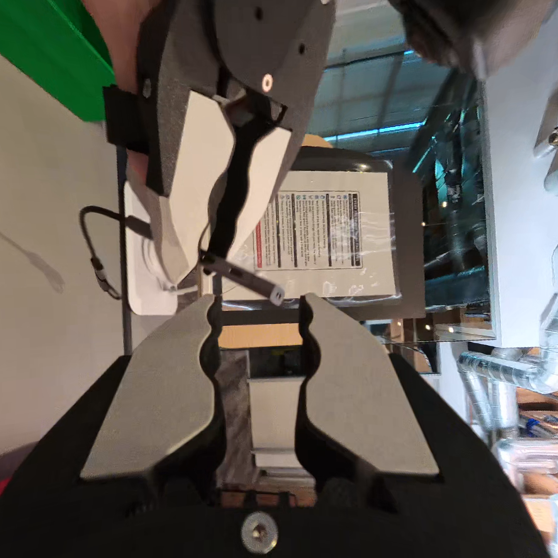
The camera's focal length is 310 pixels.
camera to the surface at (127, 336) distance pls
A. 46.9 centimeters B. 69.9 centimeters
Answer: A
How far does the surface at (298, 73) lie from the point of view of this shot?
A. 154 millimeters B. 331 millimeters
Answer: A
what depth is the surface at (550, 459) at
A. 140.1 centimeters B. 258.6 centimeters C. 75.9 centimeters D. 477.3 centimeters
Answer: B
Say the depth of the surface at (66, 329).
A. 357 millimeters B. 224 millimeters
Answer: A
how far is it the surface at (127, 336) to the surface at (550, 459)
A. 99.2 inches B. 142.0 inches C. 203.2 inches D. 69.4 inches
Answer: B
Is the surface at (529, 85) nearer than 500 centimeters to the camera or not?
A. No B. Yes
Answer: B
